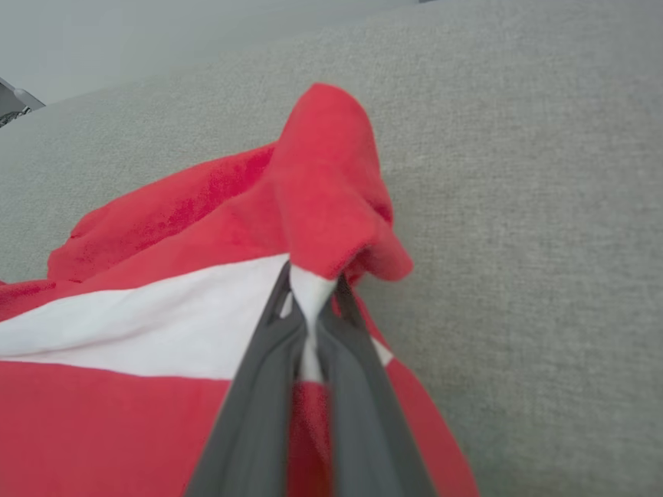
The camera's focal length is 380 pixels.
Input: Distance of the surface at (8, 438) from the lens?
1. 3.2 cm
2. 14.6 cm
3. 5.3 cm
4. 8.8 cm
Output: 2
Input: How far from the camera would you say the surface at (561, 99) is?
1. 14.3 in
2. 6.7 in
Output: 2
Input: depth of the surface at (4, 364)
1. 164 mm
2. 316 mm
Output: 1
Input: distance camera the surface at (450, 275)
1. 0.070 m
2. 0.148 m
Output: 2
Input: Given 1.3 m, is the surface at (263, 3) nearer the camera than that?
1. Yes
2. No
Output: 1
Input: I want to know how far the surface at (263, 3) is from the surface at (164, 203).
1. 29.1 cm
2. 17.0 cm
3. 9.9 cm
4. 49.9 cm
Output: 4
